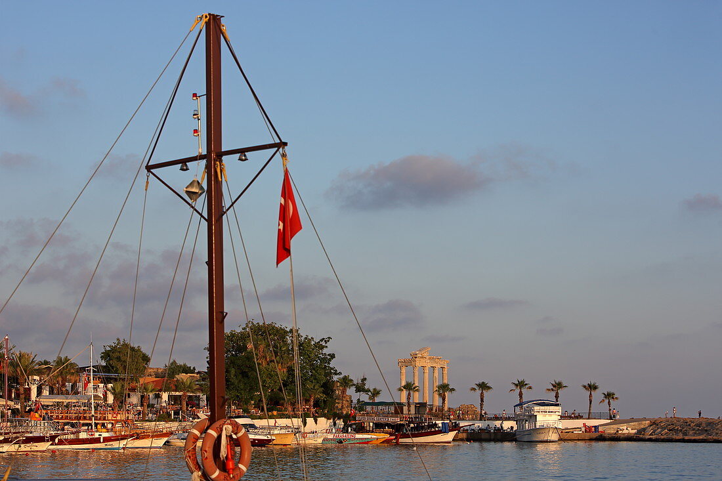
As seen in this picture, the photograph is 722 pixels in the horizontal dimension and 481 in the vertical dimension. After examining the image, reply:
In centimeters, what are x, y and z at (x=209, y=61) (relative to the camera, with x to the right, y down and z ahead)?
(-338, -399, 1816)

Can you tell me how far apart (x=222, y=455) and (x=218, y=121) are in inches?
282

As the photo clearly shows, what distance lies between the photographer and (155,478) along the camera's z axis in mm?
52000

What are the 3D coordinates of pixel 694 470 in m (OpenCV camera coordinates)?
(30.07, 20.80, 73.69)

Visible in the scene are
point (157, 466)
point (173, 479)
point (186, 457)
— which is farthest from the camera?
point (157, 466)

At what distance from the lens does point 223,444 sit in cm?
1627

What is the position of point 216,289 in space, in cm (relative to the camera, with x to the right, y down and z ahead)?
(-305, 102, 1719)

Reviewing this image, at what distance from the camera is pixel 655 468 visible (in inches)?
2950

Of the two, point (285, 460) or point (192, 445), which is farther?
point (285, 460)

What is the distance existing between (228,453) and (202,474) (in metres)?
0.65

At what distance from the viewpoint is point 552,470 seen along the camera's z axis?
7200cm

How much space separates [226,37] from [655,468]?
69.7 metres

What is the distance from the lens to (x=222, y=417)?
16969mm

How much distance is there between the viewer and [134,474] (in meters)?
56.4

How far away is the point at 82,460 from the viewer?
7075 centimetres

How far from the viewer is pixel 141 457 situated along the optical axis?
76000mm

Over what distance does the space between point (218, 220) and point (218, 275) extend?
1.20 metres

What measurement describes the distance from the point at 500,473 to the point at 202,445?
5614 cm

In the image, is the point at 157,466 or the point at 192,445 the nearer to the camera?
the point at 192,445

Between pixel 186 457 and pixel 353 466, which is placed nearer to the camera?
pixel 186 457

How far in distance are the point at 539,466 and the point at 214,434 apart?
6587 cm

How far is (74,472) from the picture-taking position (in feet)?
193

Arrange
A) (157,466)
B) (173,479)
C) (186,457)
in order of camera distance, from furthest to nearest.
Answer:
(157,466) > (173,479) > (186,457)
